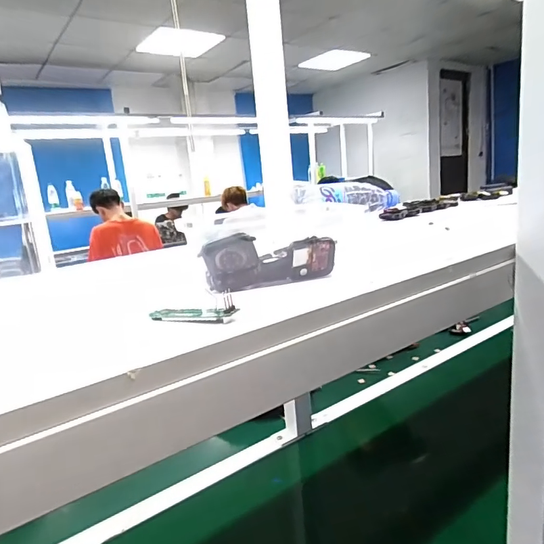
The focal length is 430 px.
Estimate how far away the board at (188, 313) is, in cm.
30.1
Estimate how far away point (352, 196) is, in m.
0.71
